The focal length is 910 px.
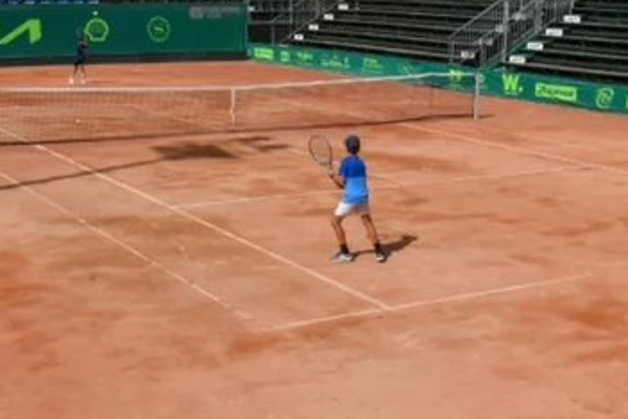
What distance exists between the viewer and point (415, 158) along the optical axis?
2170 centimetres

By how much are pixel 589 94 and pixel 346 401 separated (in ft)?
81.0

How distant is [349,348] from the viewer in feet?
34.1

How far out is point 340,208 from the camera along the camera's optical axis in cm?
1306

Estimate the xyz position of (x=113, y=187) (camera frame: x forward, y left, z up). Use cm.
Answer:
(1748, 391, 43)

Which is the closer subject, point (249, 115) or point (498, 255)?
point (498, 255)

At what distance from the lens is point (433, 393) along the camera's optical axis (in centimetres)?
945

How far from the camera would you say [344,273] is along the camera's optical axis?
12.9 meters

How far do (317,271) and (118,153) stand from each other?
31.1ft

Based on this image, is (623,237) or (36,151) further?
(36,151)

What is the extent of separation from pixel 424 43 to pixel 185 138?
66.9ft

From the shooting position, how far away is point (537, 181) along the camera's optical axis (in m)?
19.6

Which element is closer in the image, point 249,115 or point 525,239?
point 525,239

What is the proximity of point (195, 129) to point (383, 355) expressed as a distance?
49.7 feet

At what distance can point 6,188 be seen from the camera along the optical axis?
55.3ft

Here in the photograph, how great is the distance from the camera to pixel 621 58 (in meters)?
33.8

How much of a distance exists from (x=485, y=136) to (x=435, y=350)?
15.4 metres

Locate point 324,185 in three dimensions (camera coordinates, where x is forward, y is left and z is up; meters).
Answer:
(18.34, -0.20, 0.49)

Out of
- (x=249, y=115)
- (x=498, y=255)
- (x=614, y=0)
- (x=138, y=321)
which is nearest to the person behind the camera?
(x=138, y=321)

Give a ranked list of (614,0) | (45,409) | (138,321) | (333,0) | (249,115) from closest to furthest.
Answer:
(45,409)
(138,321)
(249,115)
(614,0)
(333,0)

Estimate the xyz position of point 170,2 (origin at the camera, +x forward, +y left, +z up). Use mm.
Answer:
(44755, 7177, 10404)

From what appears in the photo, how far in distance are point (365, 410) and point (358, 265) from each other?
14.7 ft

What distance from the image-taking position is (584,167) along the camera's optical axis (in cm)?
2142
